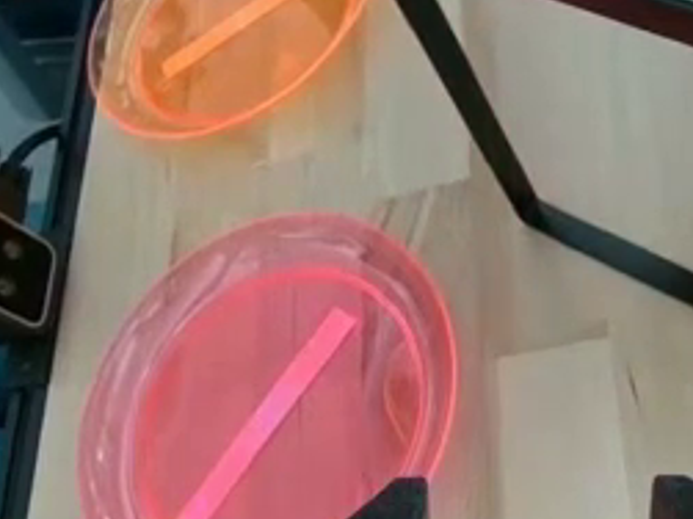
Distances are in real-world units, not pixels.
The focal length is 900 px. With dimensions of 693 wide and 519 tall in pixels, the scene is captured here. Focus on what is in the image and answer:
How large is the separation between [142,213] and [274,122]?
2.88 inches

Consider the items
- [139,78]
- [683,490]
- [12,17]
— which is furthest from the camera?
[12,17]

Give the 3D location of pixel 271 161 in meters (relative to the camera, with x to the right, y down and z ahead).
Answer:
(-0.031, -0.042, 0.407)

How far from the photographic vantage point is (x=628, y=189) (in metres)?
0.321

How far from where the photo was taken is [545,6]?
381 millimetres

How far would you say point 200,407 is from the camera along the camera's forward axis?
0.357m

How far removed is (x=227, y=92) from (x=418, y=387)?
0.629ft

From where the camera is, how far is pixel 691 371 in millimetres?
277

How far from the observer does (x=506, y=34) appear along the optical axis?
0.383 m

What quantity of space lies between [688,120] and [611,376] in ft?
0.340

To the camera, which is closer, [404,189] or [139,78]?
[404,189]

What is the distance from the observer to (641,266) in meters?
0.303

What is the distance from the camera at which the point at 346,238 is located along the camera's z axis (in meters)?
0.365

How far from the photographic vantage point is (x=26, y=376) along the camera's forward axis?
403mm

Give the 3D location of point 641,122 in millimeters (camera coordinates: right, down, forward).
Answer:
(111, -51, 332)

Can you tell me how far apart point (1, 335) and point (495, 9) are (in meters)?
0.251

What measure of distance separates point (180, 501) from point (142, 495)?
18 mm

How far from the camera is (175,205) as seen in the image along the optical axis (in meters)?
0.420

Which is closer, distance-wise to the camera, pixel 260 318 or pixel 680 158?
pixel 680 158

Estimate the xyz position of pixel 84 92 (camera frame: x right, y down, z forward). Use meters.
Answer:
(-0.131, -0.083, 0.489)

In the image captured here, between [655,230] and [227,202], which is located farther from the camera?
[227,202]

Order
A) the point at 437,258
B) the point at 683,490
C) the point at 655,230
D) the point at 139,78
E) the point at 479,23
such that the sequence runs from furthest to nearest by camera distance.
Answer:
the point at 139,78, the point at 479,23, the point at 437,258, the point at 655,230, the point at 683,490

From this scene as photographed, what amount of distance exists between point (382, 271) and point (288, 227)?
5.1 centimetres
